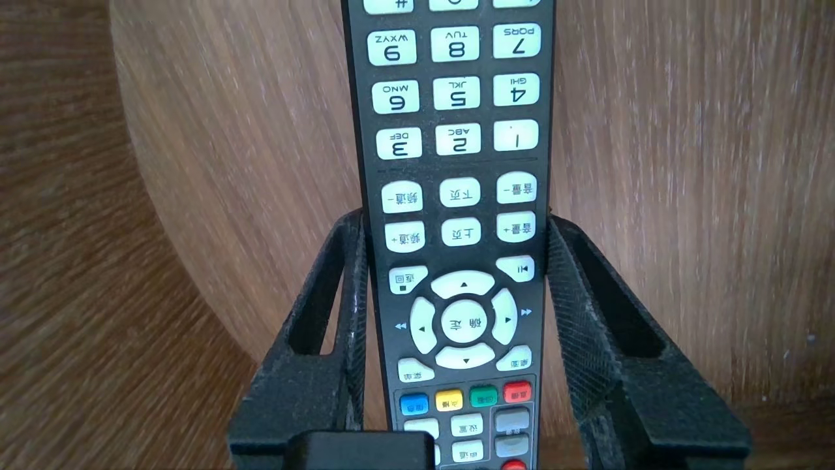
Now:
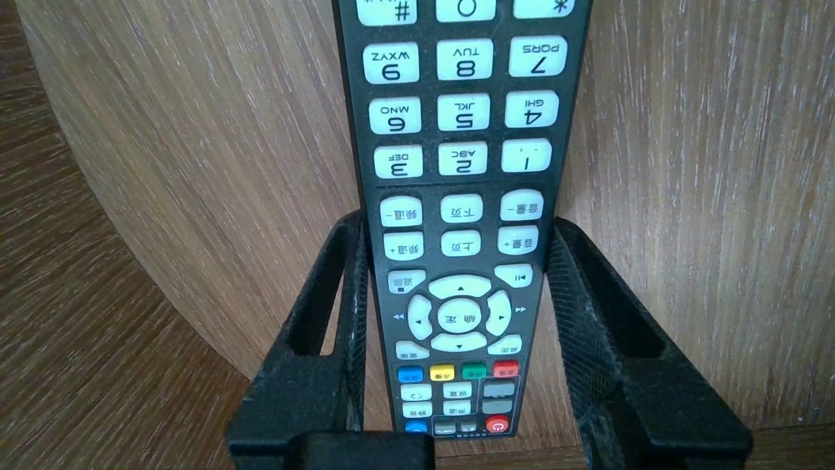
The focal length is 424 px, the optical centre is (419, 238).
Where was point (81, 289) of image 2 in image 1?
[137, 276]
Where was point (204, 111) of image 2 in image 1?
[253, 125]
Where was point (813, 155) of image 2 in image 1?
[740, 158]
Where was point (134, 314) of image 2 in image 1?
[176, 304]
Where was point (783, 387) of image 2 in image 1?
[745, 367]
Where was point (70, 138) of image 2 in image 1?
[137, 148]
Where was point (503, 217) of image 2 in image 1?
[500, 199]
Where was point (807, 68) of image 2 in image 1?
[725, 90]
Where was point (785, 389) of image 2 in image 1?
[747, 369]
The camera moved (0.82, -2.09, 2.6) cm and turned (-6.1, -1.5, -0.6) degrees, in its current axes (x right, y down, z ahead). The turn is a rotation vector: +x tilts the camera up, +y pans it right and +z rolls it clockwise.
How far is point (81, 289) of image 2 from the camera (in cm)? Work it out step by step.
In image 1: (137, 276)
Lens distortion: small
With the camera's turn undone = (137, 276) rotated by (6.1, 1.5, 0.6) degrees = (154, 228)
Parallax in x = 154 - 81 = 73 px
Pixels from centre = 154 - 419 = -265 px
Depth = (focal length * move right - pixels from centre * move ahead) / parallax = (424 * 0.82 - (-265) * 2.6) / 73 = (347.68 - (-689)) / 73 = 1036.68 / 73 = 14.2 cm
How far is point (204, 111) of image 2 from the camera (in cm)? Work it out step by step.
In image 1: (253, 125)
Lens distortion: small
With the camera's turn undone = (253, 125) rotated by (6.1, 1.5, 0.6) degrees = (262, 75)
Parallax in x = 262 - 204 = 58 px
Pixels from centre = 262 - 419 = -157 px
Depth = (focal length * move right - pixels from centre * move ahead) / parallax = (424 * 0.82 - (-157) * 2.6) / 58 = (347.68 - (-408.2)) / 58 = 755.88 / 58 = 13.0 cm
